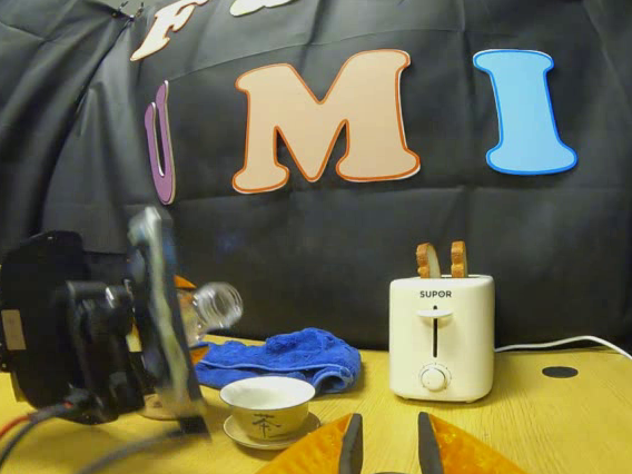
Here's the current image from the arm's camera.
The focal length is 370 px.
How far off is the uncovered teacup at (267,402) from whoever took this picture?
28.5 centimeters
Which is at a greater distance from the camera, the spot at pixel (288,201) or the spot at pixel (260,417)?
the spot at pixel (288,201)
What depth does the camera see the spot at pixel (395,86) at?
61.7 centimeters
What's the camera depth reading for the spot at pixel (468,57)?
56.8 centimeters
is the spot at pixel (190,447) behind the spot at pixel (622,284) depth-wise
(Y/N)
N
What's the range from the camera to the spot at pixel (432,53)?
59.4 centimeters
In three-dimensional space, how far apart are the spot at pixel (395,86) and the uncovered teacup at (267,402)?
62.9 centimeters
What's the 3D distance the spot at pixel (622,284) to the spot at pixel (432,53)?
61.8 centimeters
